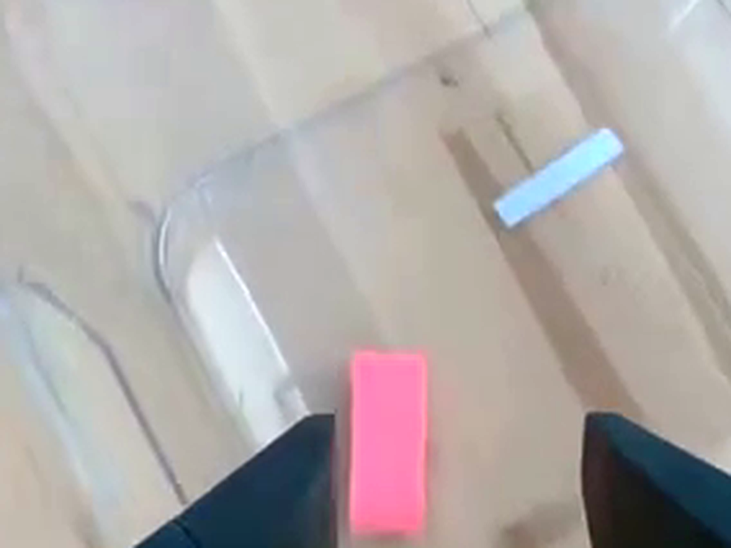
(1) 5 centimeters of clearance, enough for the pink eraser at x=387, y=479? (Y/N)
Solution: Y
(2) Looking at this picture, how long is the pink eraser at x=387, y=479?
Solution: 5.2 centimeters
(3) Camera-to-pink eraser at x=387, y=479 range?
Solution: 24.0 centimeters
